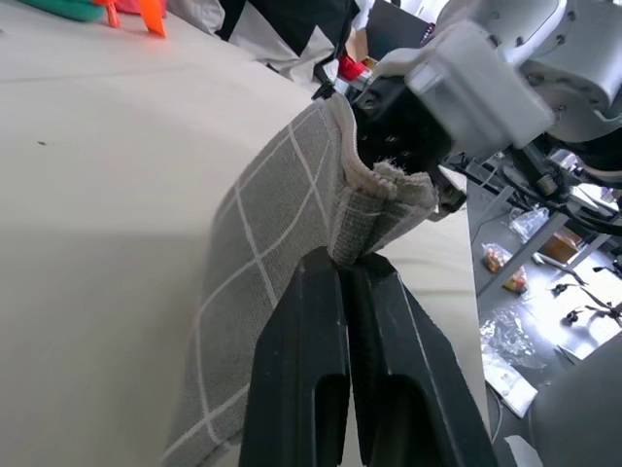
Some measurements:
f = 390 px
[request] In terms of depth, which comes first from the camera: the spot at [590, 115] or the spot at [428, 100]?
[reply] The spot at [428, 100].
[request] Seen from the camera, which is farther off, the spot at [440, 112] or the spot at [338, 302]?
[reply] The spot at [440, 112].
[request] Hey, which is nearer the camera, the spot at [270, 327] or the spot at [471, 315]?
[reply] The spot at [270, 327].
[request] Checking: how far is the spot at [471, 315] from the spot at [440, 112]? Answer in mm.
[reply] 244 mm.
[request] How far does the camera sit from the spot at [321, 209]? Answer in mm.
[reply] 124 mm.
